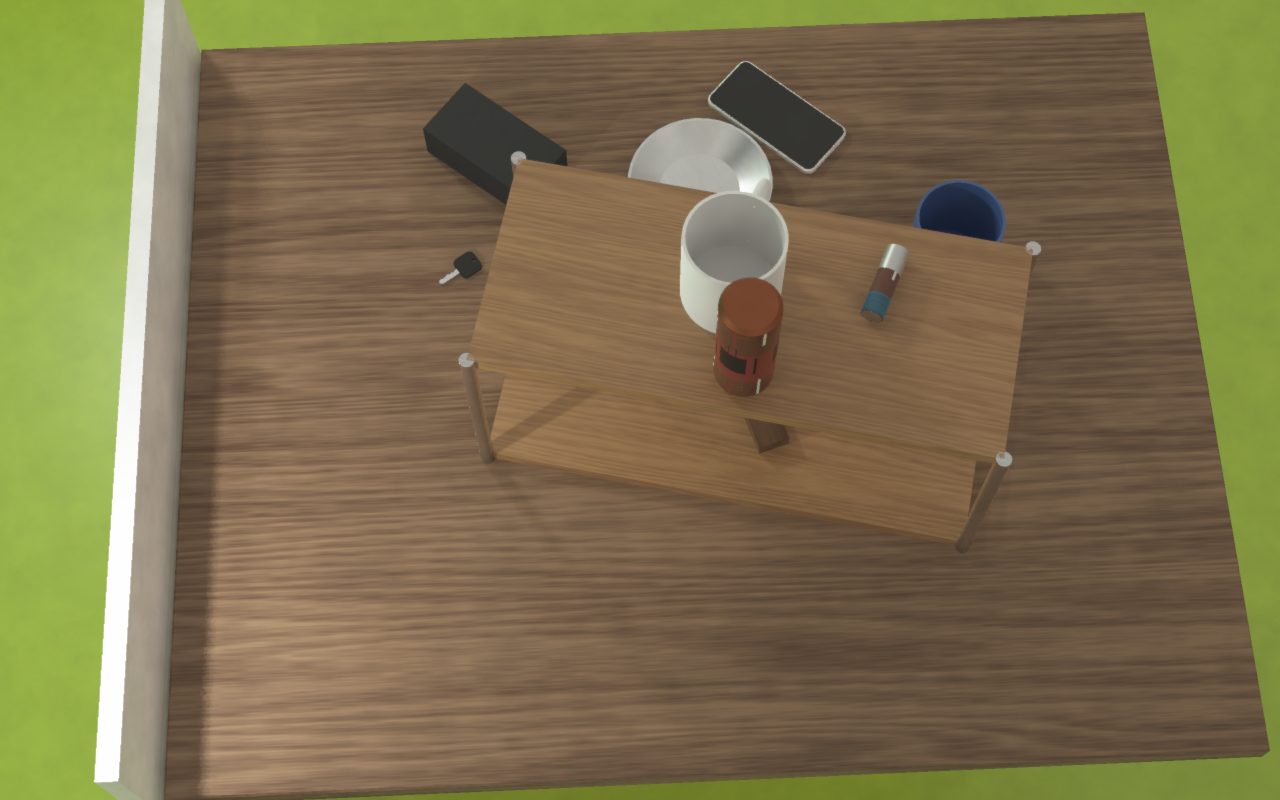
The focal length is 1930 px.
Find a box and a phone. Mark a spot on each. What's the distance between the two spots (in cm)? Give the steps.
Box: at (485, 141), depth ≈ 199.1 cm
Phone: at (776, 117), depth ≈ 204.7 cm
Offset in the image plane ≈ 30.6 cm
Depth offset = 204.7 - 199.1 = 5.6 cm
Straight-line distance = √(offset in the image plane² + depth offset²) = √(30.6² + 5.6²) = 31.1 cm
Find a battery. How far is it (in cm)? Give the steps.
Position in the image: (885, 283)
Edges: (870, 320), (900, 245)
Apparent size = √((900 - 870)² + (320 - 245)²) = 81 px
Actual size ≈ 7.5 cm
Distance = focal length × actual size / apparent size = 1930 × 7.5 / 81 = 178.7 cm
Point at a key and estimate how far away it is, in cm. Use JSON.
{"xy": [464, 267], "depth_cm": 198.6}
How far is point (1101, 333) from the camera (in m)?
1.96
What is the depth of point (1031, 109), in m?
2.06
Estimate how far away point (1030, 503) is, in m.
1.89
